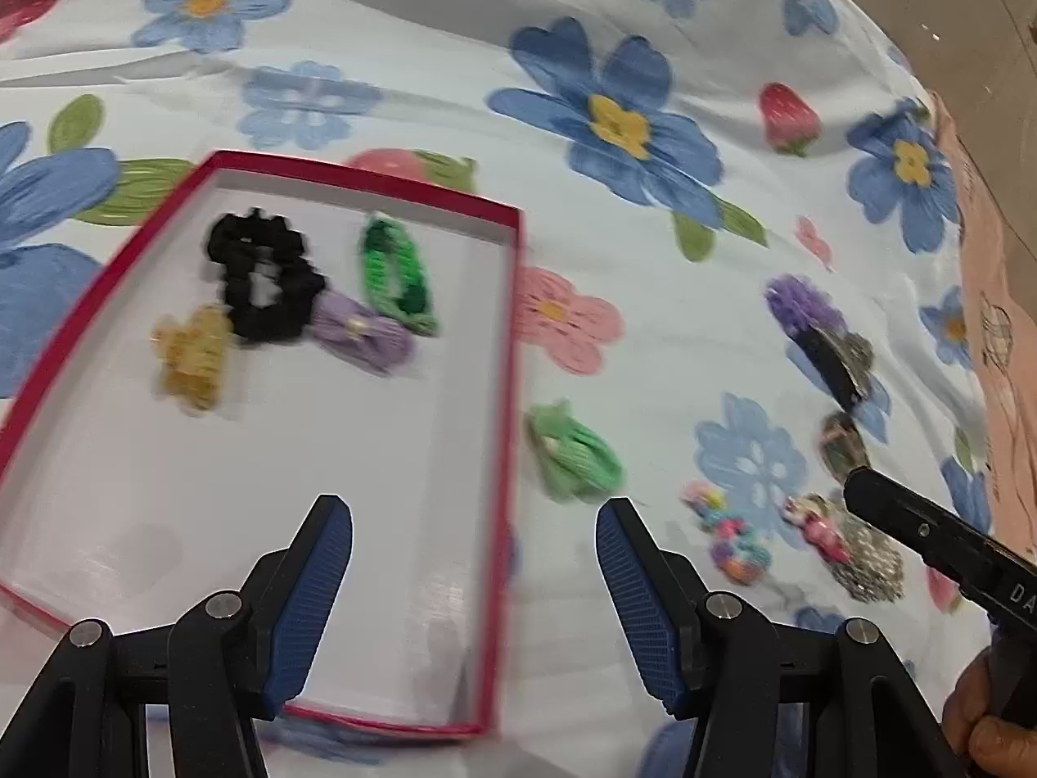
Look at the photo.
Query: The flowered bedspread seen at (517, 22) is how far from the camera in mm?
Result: It's 415 mm away.
